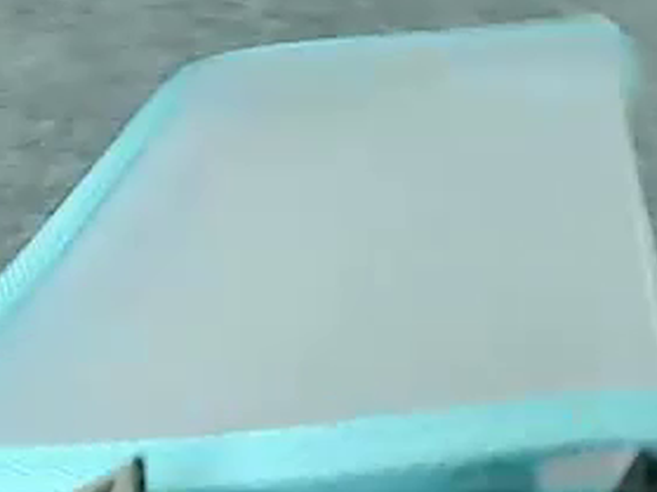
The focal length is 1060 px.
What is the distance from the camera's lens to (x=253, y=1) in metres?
0.315

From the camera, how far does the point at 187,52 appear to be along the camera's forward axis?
12.03 inches

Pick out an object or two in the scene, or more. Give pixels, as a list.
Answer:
- translucent blue zip pouch [335, 255]

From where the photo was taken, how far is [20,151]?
288mm

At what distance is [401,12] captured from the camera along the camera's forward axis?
313 millimetres

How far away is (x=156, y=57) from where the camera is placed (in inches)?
11.98

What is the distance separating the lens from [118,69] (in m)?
0.302

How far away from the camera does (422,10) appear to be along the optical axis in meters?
0.314
